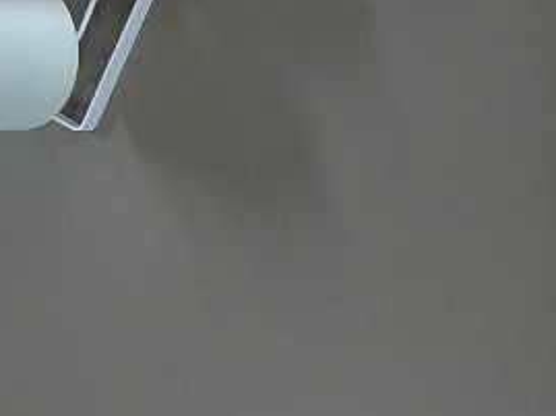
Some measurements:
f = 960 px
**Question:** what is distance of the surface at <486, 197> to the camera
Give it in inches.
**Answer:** 18.7 in.

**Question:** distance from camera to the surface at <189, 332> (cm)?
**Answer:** 53.8 cm.

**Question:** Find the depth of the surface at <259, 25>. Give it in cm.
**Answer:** 51.4 cm.

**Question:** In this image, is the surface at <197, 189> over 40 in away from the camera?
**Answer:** Nope.

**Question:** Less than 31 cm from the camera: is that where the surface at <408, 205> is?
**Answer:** Nope.

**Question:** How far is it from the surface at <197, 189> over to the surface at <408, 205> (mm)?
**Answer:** 119 mm.

